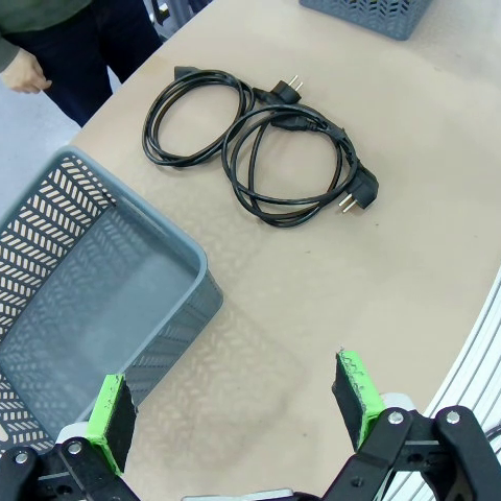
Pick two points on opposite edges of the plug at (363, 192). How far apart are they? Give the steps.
True size: about 3.4 cm
Edge pixels: (347, 185), (375, 197)
Size in the image = sqrt((375 - 347)^2 + (197 - 185)^2) = 30 px
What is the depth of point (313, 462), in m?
0.351
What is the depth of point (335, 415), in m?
0.362
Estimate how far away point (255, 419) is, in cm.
37.6
